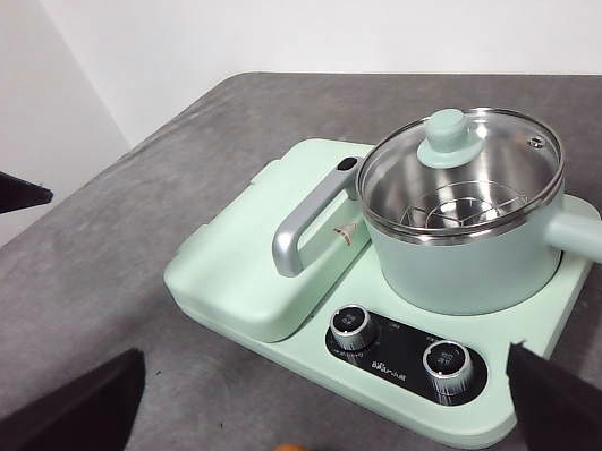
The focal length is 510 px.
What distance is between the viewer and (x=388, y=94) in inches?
33.14

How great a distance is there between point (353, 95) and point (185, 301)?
0.522 meters

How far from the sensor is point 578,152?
584 mm

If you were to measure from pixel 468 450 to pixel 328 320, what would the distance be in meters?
0.149

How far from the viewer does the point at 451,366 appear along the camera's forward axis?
1.153 ft

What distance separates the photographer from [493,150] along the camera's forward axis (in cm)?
40.9

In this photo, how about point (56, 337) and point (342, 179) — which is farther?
point (56, 337)

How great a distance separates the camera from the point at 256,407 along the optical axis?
0.463 meters

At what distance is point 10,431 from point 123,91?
1.515 m

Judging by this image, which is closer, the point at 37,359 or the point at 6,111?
the point at 37,359

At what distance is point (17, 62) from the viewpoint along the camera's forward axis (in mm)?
1274

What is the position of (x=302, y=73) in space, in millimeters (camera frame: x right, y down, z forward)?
(3, -302, 1023)

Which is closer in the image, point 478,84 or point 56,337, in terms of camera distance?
point 56,337

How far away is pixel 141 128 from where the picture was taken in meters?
1.544

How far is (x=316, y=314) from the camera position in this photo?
0.450 metres

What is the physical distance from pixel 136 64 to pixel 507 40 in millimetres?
945

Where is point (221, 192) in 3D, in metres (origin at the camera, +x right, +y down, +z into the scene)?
(-0.118, -0.050, 0.770)
